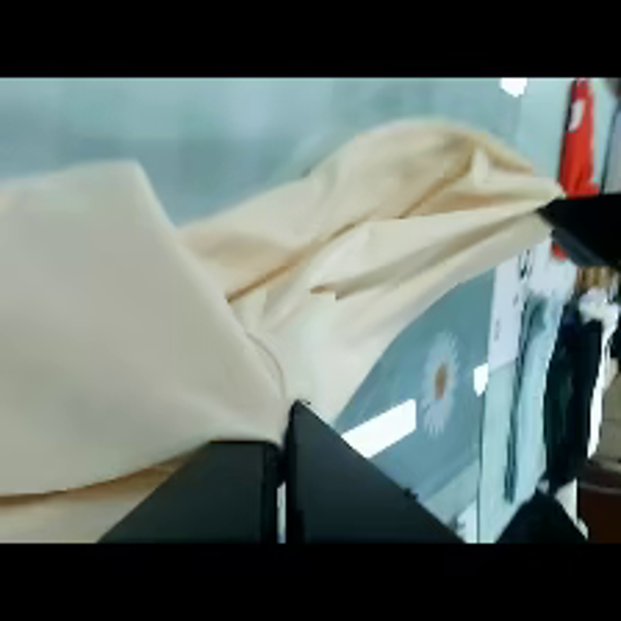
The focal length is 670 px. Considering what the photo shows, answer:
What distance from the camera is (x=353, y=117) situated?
52.4cm

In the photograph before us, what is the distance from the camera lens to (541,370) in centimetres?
116.0

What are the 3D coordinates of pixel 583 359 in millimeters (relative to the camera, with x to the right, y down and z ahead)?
(596, 76, 1347)

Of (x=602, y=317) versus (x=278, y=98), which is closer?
(x=278, y=98)

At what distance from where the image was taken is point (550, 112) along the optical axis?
1008mm

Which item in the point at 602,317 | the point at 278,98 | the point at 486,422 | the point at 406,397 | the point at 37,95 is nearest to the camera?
the point at 37,95

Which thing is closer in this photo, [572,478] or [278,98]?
[278,98]

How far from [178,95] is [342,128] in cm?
17.8

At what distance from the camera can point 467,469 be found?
2.858 ft

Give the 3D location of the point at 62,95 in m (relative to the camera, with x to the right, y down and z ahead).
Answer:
(-0.104, -0.104, 0.305)

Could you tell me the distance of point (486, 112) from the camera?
78.0cm

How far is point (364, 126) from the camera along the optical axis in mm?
537

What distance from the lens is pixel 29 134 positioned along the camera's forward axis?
293 millimetres

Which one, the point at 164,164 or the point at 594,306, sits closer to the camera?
the point at 164,164

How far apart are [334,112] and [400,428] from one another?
1.109ft

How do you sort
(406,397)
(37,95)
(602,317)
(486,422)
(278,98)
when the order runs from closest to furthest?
1. (37,95)
2. (278,98)
3. (406,397)
4. (486,422)
5. (602,317)

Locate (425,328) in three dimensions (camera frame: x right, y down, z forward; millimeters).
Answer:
(147, 8, 718)

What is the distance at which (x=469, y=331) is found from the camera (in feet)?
2.75

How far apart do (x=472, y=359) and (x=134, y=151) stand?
61.5cm

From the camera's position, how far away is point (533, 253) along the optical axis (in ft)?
3.45

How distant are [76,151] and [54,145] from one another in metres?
0.01

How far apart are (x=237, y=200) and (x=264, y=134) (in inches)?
2.12

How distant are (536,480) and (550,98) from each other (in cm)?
65.4
